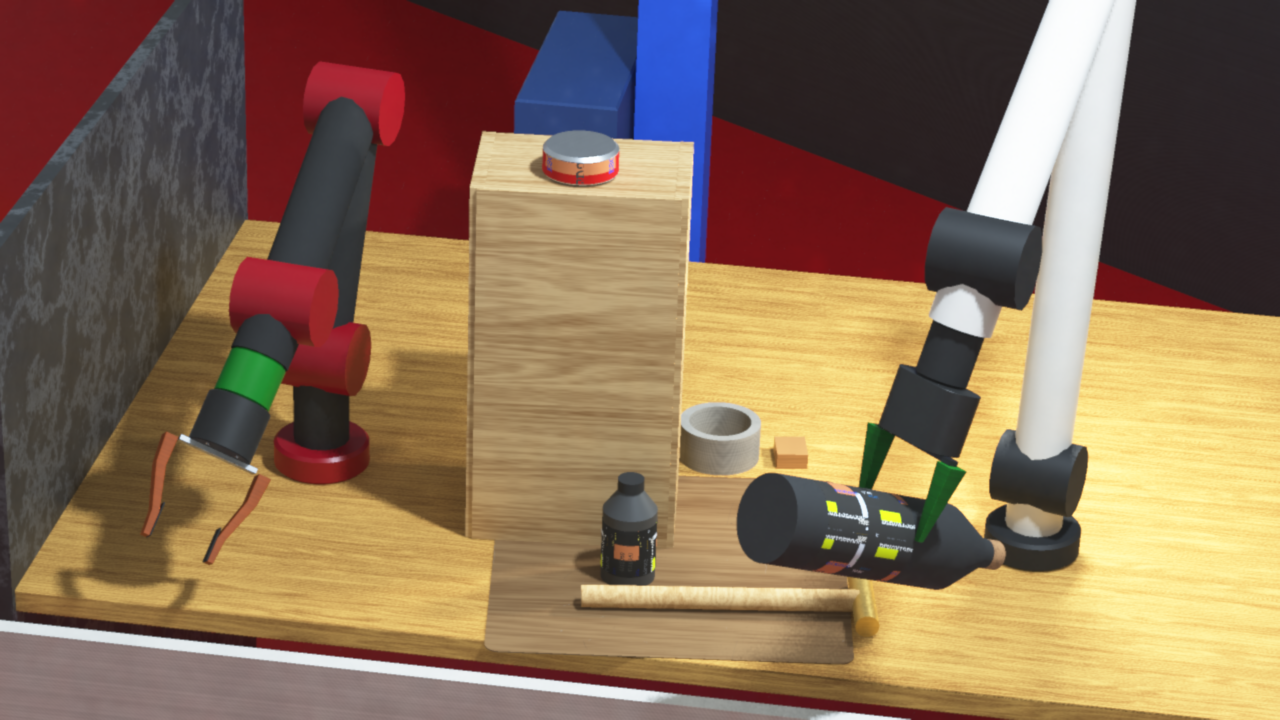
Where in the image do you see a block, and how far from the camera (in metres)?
(790, 452), 3.975 metres

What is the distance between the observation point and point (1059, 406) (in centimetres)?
372.0

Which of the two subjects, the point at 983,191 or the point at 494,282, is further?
the point at 494,282

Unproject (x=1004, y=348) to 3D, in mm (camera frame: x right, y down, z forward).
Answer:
(475, -15, 4293)

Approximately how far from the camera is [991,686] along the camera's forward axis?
3557 millimetres

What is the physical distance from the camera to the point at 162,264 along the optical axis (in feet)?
13.627

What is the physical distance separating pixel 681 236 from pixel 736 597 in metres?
0.407

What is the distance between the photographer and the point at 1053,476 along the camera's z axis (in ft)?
12.241

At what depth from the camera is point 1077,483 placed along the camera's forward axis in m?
3.768

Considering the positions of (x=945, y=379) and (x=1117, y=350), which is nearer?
(x=945, y=379)

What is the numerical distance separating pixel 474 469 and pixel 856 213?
10.181 feet

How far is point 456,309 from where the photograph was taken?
4.339 m

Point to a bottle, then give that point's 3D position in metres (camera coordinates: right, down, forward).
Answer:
(857, 533), at (0.209, 0.167, 3.166)

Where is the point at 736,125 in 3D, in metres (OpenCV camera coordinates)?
(0.210, -0.510, 7.162)

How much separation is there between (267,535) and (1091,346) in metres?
1.163

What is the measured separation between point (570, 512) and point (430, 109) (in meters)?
3.500

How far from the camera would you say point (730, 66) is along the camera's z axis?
23.365ft

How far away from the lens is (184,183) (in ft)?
13.852

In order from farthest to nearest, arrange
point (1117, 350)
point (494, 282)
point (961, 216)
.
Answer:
point (1117, 350) → point (494, 282) → point (961, 216)
